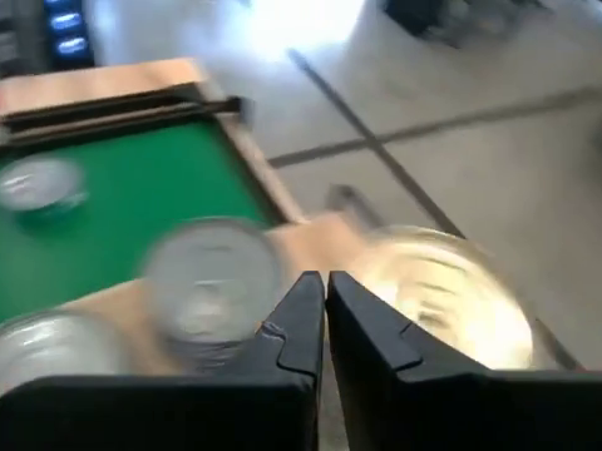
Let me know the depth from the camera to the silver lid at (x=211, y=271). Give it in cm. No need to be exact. 24 cm
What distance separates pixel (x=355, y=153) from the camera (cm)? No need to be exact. 206 cm
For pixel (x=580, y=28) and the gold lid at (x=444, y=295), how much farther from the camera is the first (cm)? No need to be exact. 359 cm
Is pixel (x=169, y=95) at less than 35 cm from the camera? Nope
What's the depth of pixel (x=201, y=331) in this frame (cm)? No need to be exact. 21 cm
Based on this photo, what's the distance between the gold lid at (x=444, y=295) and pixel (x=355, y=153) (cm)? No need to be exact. 193 cm
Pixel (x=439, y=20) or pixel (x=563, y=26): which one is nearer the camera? Pixel (x=439, y=20)
